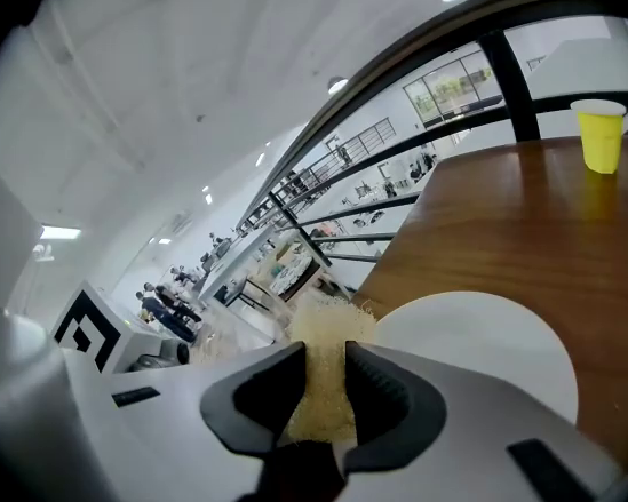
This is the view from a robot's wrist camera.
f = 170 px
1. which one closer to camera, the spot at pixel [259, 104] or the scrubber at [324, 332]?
the scrubber at [324, 332]
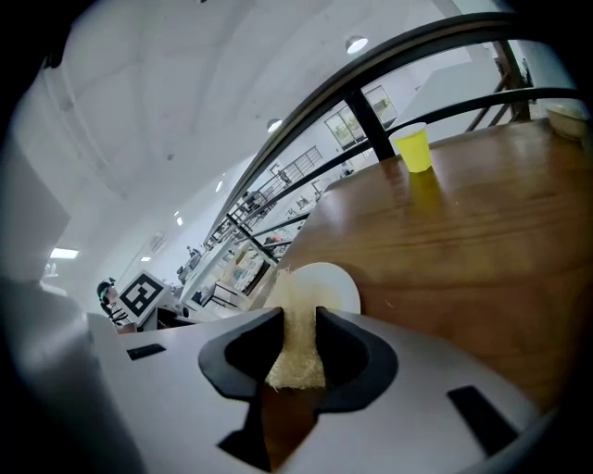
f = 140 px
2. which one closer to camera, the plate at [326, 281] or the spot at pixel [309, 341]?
the spot at pixel [309, 341]
